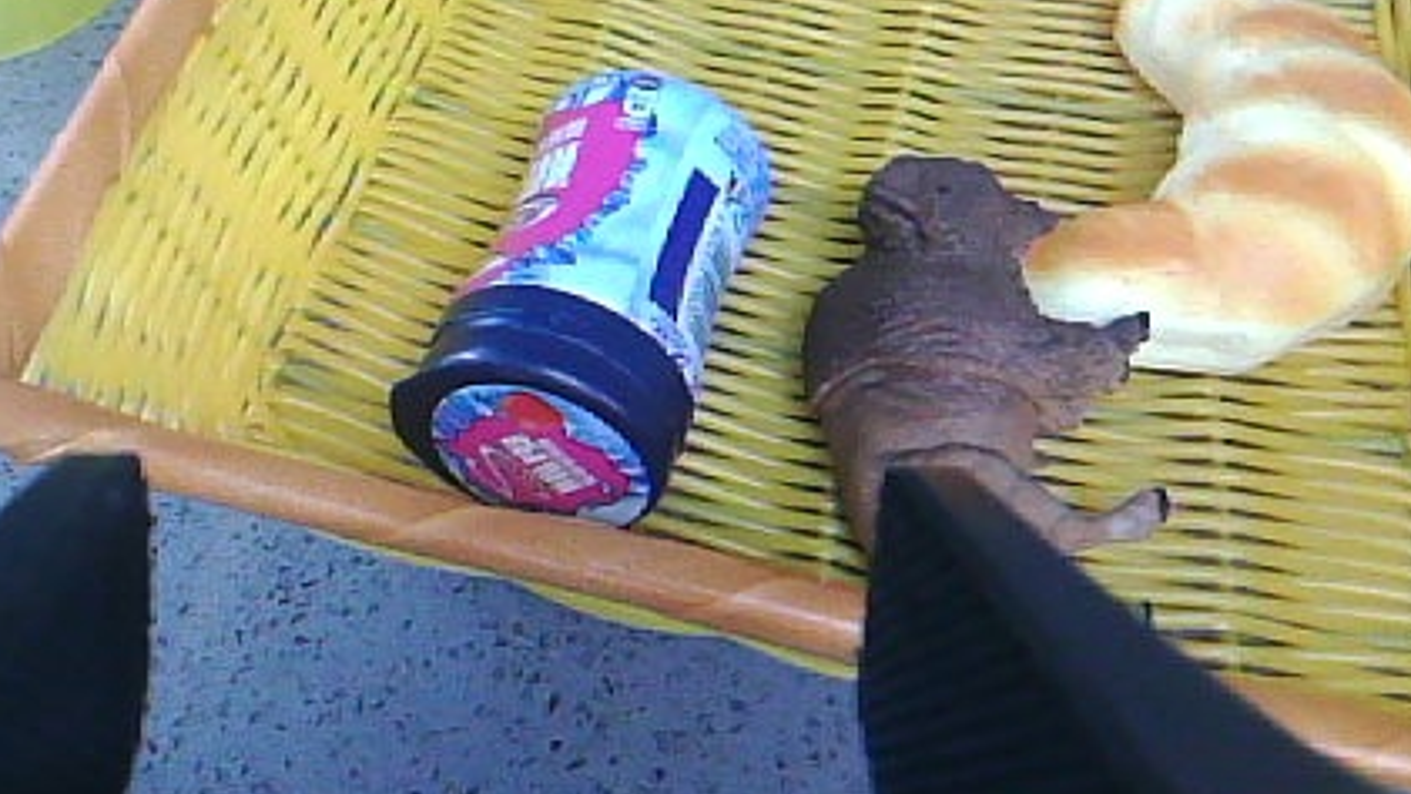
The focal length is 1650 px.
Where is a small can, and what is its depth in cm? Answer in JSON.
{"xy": [547, 400], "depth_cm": 26.9}
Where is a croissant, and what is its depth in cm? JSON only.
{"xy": [1295, 209], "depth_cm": 31.3}
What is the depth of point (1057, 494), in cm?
30.9
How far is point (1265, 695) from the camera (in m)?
0.219
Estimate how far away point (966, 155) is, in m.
0.367
